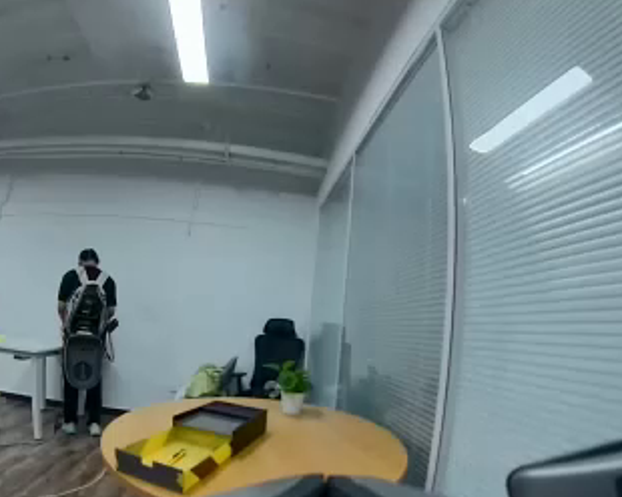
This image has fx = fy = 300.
The spot at <340, 79> sits 2.98 meters from the camera.
The spot at <197, 207> sits 3.27 meters from the camera.
The spot at <378, 231> sits 1.56 meters from the camera.
The spot at <414, 455> sits 0.84 meters from the camera.
The spot at <65, 347> sits 2.00 meters from the camera.
The spot at <338, 387> sits 1.76 meters from the camera.
